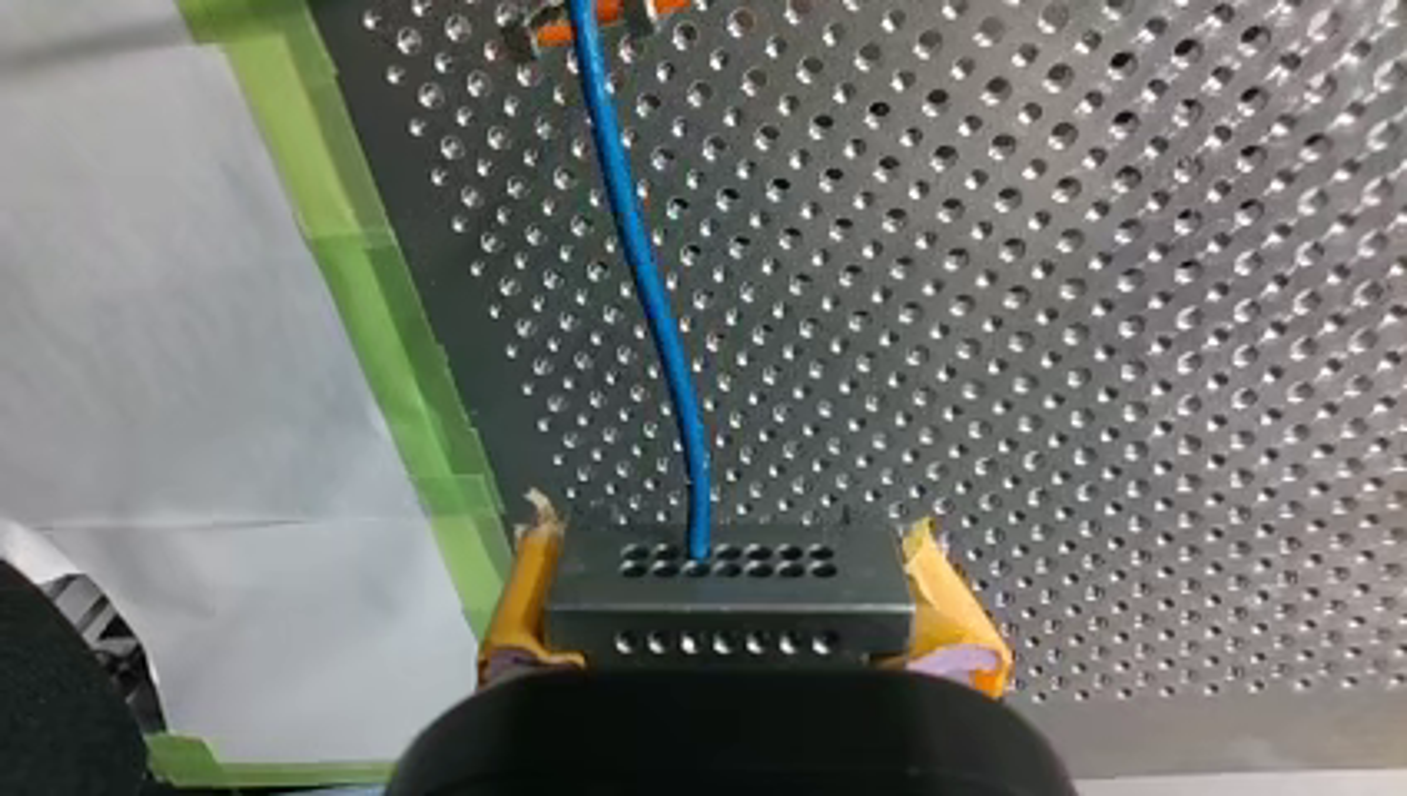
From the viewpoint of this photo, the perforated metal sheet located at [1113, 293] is 37.7 centimeters away.
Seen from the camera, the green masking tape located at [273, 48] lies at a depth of 37.4 centimeters.
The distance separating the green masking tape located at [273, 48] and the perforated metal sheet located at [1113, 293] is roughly 32.7 centimeters.
